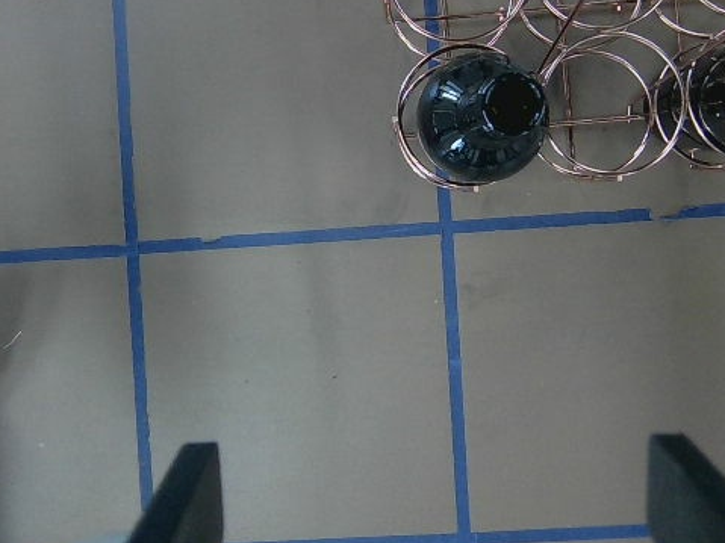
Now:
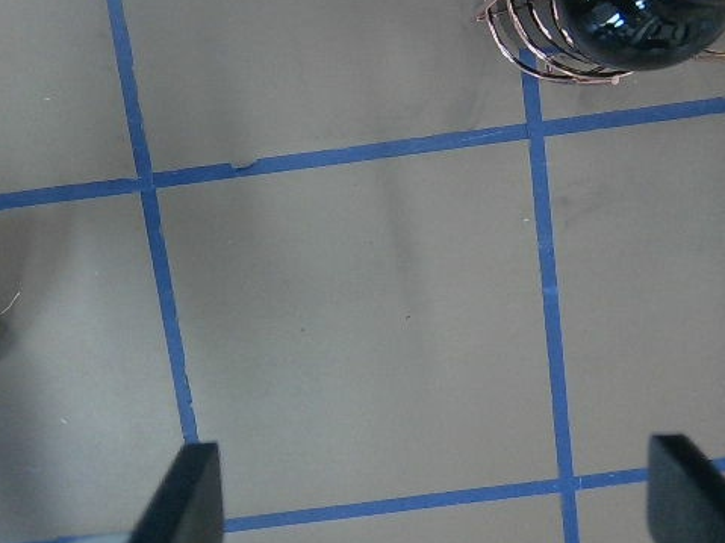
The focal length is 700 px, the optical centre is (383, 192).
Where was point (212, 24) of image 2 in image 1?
[196, 129]
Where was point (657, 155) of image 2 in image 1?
[546, 254]
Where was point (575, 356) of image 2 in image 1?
[475, 422]
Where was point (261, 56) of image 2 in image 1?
[232, 155]
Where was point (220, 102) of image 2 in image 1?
[196, 189]
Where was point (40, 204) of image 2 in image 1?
[46, 261]
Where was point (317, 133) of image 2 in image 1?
[271, 219]
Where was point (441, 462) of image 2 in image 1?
[355, 509]
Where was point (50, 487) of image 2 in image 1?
[22, 504]
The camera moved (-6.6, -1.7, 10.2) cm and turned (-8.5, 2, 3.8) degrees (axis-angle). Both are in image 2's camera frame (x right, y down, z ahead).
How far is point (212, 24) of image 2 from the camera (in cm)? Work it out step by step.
Same point in image 1: (196, 129)
Lens distortion: small
Without the rotation = (196, 129) rotated by (8.5, -2, -3.8) degrees = (157, 35)
Disparity in x = 157 − 212 = -55 px
Pixels from centre = 157 − 383 = -226 px
Depth = (focal length × move right − pixels from centre × move ahead) ÷ disparity = (700 × (-6.6) − (-226) × 10.2) ÷ (-55) = (-4620 − (-2305.2)) ÷ (-55) = -2314.8 ÷ (-55) = 42.1 cm
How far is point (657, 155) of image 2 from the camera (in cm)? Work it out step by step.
Same point in image 1: (546, 254)
Lens distortion: small
Without the rotation = (546, 254) rotated by (8.5, -2, -3.8) degrees = (521, 140)
Disparity in x = 521 − 657 = -136 px
Pixels from centre = 521 − 383 = 138 px
Depth = (focal length × move right − pixels from centre × move ahead) ÷ disparity = (700 × (-6.6) − 138 × 10.2) ÷ (-136) = (-4620 − 1407.6) ÷ (-136) = -6027.6 ÷ (-136) = 44.3 cm
